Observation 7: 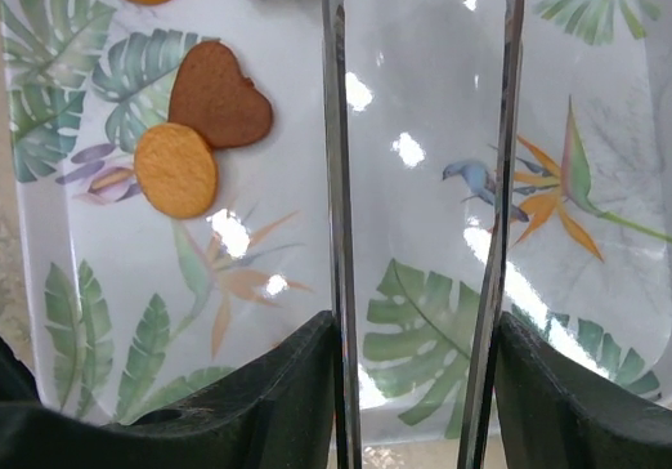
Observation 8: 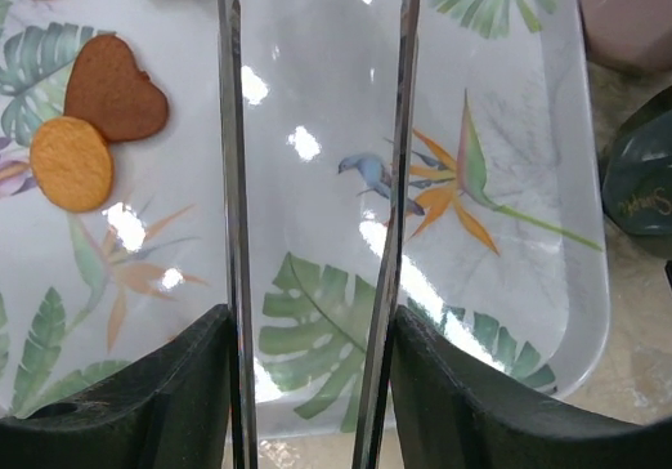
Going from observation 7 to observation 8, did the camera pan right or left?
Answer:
right
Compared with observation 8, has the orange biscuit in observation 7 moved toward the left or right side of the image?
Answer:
right
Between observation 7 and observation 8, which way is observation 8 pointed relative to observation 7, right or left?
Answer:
right
